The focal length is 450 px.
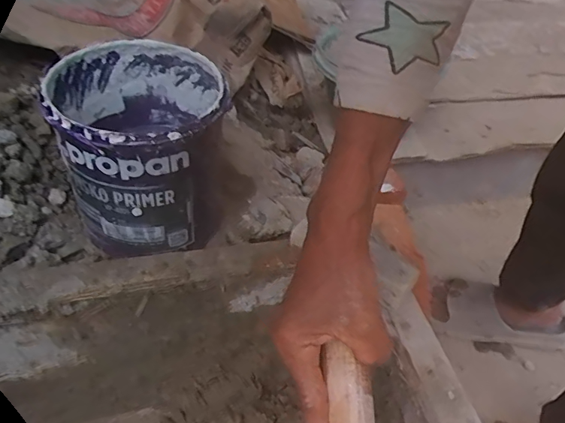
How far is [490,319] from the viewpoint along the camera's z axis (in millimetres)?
809

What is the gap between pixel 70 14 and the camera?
0.695 metres

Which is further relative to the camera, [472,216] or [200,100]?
[472,216]

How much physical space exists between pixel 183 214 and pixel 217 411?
1.014 feet

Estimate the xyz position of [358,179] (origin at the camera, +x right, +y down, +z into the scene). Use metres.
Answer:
(0.052, -0.022, 0.310)

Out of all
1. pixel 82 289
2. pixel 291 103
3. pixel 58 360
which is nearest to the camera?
pixel 82 289

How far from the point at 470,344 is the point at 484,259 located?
0.245 metres

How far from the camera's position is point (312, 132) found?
1.060m

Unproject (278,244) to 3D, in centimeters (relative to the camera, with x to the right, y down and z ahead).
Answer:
(-0.5, 4.0, 54.8)

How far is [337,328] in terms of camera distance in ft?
1.014

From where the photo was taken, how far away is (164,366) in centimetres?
61.7

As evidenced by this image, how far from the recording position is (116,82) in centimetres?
54.5

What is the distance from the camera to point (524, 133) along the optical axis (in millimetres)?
1055

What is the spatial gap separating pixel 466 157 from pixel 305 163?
36.7cm

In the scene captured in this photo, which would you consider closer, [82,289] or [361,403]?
[361,403]

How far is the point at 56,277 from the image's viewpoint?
1.624 feet

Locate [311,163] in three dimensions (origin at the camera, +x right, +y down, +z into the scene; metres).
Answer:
(0.060, -0.100, 0.937)

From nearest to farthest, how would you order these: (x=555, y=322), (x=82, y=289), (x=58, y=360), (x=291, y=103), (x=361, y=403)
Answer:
1. (x=361, y=403)
2. (x=82, y=289)
3. (x=58, y=360)
4. (x=555, y=322)
5. (x=291, y=103)

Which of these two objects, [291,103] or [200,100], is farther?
[291,103]

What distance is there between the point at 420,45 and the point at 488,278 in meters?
0.807

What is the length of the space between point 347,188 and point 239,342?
366mm

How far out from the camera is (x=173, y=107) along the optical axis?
582mm

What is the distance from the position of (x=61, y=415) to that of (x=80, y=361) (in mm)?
133
